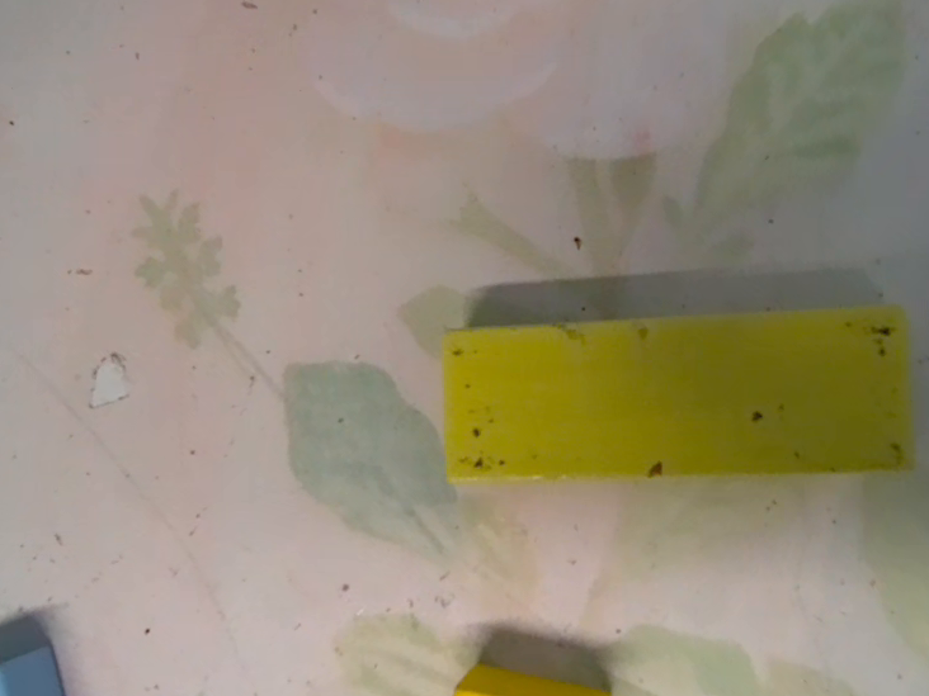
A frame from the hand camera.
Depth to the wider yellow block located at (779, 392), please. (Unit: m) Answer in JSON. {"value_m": 0.161}
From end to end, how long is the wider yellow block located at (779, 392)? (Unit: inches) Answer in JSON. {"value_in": 3.5}
